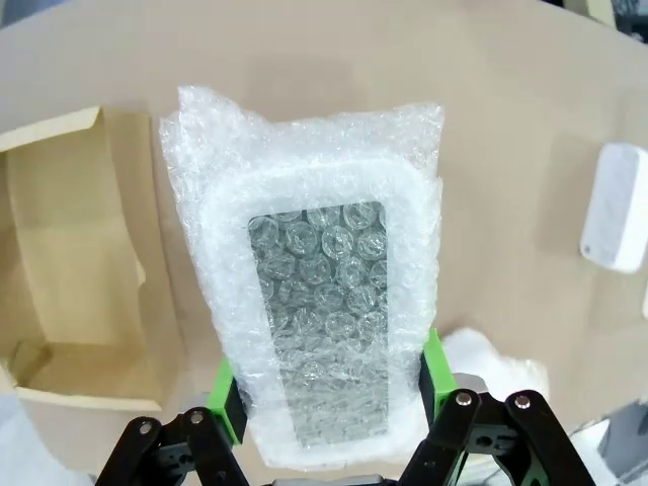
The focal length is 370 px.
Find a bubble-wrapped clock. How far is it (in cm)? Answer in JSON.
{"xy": [311, 217], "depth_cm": 10.1}
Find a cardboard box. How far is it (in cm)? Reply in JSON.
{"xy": [91, 336], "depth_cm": 33.4}
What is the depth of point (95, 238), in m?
0.308
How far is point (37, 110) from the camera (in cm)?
26.7
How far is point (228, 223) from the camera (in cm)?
10.0
